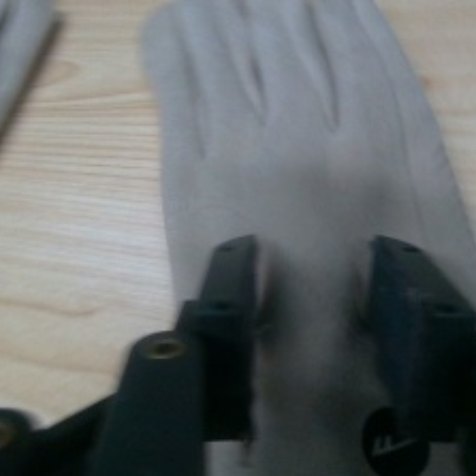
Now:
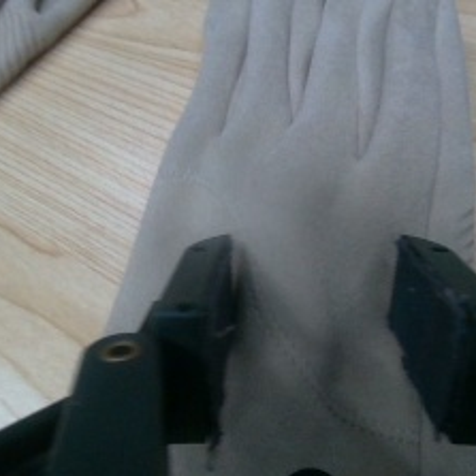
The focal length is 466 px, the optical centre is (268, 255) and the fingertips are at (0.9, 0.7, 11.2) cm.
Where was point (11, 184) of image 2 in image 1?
[21, 265]
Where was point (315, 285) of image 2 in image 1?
[337, 257]
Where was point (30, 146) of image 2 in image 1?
[24, 224]
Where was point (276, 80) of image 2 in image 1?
[233, 92]
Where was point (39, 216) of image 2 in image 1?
[59, 284]
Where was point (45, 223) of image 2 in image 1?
[68, 288]
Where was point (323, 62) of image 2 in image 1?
[270, 64]
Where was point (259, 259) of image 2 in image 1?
[283, 250]
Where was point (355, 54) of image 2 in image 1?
[294, 48]
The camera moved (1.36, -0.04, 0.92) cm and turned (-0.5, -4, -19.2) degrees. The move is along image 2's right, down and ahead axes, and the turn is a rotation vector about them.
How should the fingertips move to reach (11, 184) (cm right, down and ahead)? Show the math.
Match in image 1: (21, 265)
Lens distortion: small
Without the rotation = (21, 265) rotated by (0.5, 4, 19.2) degrees = (71, 187)
Disparity in x = 71 - 11 = 60 px
Pixels from centre = 71 - 268 = -197 px
Depth = (focal length * move right - pixels from centre * move ahead) / disparity = (466 * 1.36 - (-197) * 0.92) / 60 = (633.76 - (-181.24)) / 60 = 815 / 60 = 13.6 cm
Right of the camera = (x - centre x) * depth / focal length = (11 - 268) * 13.6 / 466 = -7.5 cm
Down from the camera = (y - centre y) * depth / focal length = (184 - 255) * 13.6 / 466 = -2.1 cm
Offset = (right, down, depth) - fingertips = (-7.5, -2.1, 13.6) - (0.9, 0.7, 11.2) = (-8.4, -2.8, 2.4) cm
Would closing now pinch that exact spot? no
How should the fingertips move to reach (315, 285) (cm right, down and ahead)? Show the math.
Match in image 1: (337, 257)
Lens distortion: small
Without the rotation = (337, 257) rotated by (0.5, 4, 19.2) degrees = (366, 281)
Disparity in x = 366 - 315 = 51 px
Pixels from centre = 366 - 268 = 98 px
Depth = (focal length * move right - pixels from centre * move ahead) / disparity = (466 * 1.36 - 98 * 0.92) / 51 = (633.76 - 90.16) / 51 = 543.6 / 51 = 10.7 cm
Right of the camera = (x - centre x) * depth / focal length = (315 - 268) * 10.7 / 466 = 1.1 cm
Down from the camera = (y - centre y) * depth / focal length = (285 - 255) * 10.7 / 466 = 0.7 cm
Offset = (right, down, depth) - fingertips = (1.1, 0.7, 10.7) - (0.9, 0.7, 11.2) = (0.2, 0.0, -0.5) cm
Would closing now pinch that exact spot? yes
